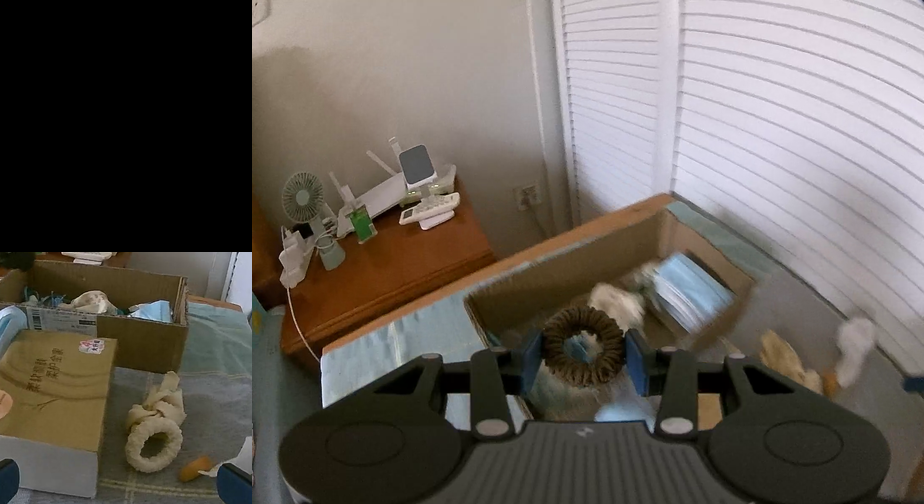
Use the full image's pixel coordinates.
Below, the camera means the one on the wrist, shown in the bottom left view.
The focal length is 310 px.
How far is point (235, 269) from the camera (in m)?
0.847
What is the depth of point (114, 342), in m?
0.275
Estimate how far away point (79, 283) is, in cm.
41.2
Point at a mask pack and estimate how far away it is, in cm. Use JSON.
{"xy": [2, 334], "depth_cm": 26.1}
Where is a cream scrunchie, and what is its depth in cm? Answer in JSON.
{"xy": [135, 455], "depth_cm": 23.3}
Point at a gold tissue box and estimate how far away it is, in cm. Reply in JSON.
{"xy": [47, 398], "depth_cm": 21.0}
